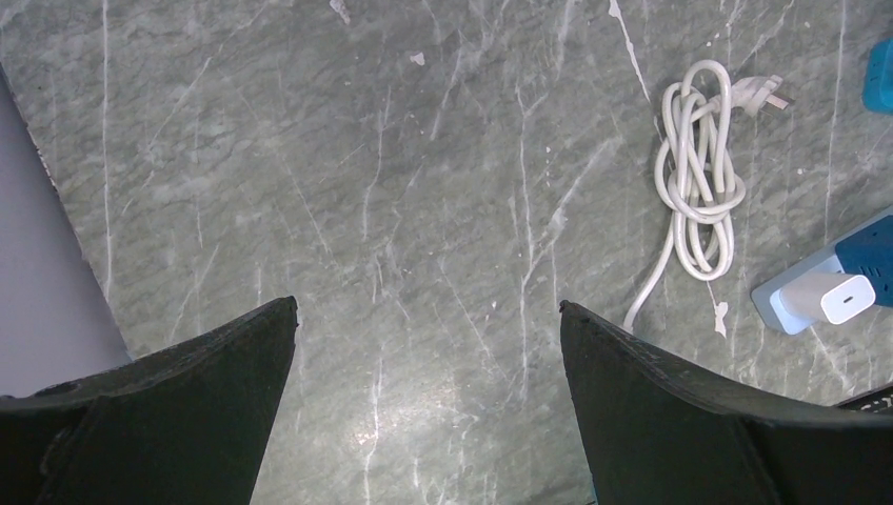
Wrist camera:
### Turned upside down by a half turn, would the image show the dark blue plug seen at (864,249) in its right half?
No

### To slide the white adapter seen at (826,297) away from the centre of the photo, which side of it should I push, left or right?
Left

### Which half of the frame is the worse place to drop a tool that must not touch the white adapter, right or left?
Right

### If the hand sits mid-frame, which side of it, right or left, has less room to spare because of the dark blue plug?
Right

